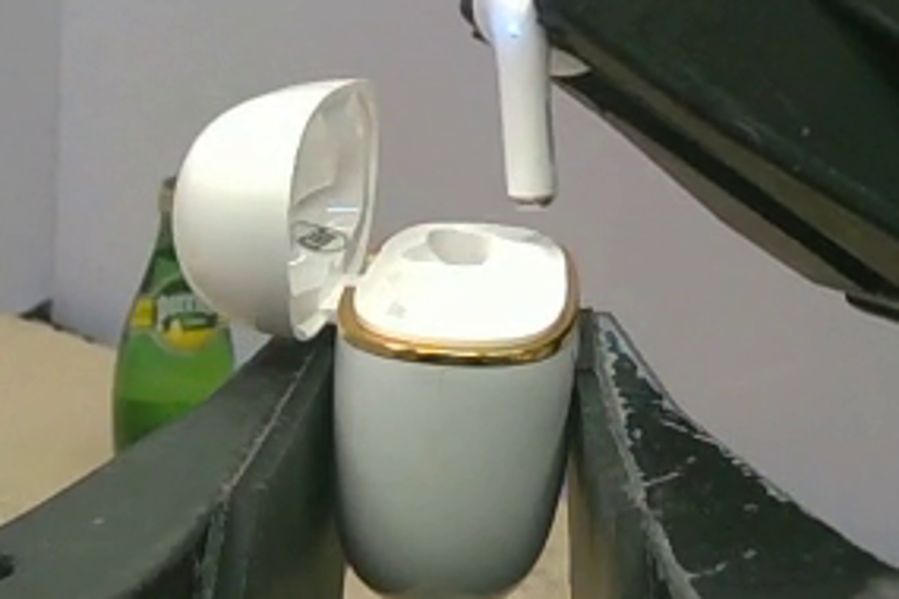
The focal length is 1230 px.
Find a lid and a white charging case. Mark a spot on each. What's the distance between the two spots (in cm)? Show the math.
Lid: pixel (272, 206), depth ≈ 11.2 cm
White charging case: pixel (455, 357), depth ≈ 10.6 cm
Difference across the image ≈ 2.1 cm
Depth difference = 11.2 - 10.6 = 0.6 cm
Straight-line distance = sqrt(difference across the image^2 + depth difference^2) = sqrt(2.1^2 + 0.6^2) = 2.2 cm
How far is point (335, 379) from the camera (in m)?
0.118
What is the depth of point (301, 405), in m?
0.110
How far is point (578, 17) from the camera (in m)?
0.141
